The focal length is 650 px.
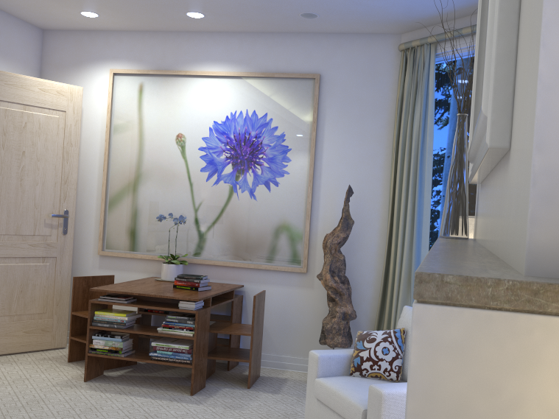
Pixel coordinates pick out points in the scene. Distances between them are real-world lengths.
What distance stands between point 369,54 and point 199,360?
96.2 inches

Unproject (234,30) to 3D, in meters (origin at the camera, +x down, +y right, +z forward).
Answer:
(-1.34, -0.33, 4.93)

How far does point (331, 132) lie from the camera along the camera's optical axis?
478cm

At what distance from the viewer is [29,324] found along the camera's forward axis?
4.92 meters

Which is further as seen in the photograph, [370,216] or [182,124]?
[182,124]

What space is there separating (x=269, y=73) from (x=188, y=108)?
27.2 inches

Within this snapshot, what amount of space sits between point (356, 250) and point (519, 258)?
407 centimetres

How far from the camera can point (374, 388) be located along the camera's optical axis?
276 centimetres

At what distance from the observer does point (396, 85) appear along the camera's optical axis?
466cm

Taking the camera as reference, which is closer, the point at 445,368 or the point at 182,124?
the point at 445,368

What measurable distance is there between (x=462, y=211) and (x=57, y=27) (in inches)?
174

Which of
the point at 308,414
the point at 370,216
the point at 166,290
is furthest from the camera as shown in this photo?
the point at 370,216

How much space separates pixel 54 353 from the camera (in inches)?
195

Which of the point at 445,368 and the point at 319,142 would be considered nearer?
the point at 445,368

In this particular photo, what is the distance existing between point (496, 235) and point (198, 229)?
4123mm

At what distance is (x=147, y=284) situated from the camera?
4.60 meters

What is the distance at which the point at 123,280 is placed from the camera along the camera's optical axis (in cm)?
518

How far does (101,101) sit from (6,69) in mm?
699

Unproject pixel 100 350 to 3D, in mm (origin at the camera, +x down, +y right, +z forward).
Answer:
(900, -1136, 4211)

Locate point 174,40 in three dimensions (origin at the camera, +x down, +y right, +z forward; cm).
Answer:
(-131, -80, 510)

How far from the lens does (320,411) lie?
10.7 ft

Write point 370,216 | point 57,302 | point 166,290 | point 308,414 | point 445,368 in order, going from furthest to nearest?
point 57,302 > point 370,216 > point 166,290 > point 308,414 > point 445,368

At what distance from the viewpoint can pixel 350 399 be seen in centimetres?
295
